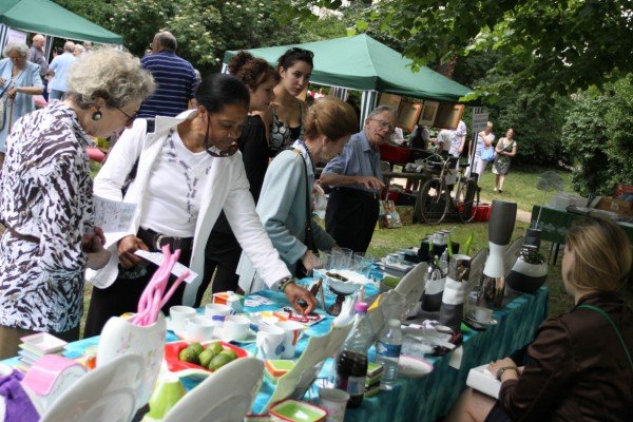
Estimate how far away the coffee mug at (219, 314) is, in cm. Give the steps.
Opposite edges: (204, 312), (232, 312)
True size ≈ 9.2 cm
Apparent size = 232 - 204 = 28 px
Focal length ≈ 670 px
Depth = focal length * true size / apparent size = 670 * 9.2 / 28 = 220.1 cm
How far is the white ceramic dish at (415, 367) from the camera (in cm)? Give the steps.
Opposite edges: (398, 363), (432, 369)
True size ≈ 11.9 cm
Apparent size = sqrt((432 - 398)^2 + (369 - 363)^2) = 35 px
Depth = focal length * true size / apparent size = 670 * 11.9 / 35 = 227.8 cm
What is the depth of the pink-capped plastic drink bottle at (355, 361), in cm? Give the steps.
Opposite edges: (361, 301), (347, 408)
True size ≈ 30.0 cm
Apparent size = sqrt((361 - 347)^2 + (408 - 301)^2) = 108 px
Depth = focal length * true size / apparent size = 670 * 30.0 / 108 = 186.1 cm
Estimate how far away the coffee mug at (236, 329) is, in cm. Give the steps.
Opposite edges: (222, 327), (249, 327)
True size ≈ 8.6 cm
Apparent size = 249 - 222 = 27 px
Depth = focal length * true size / apparent size = 670 * 8.6 / 27 = 213.4 cm
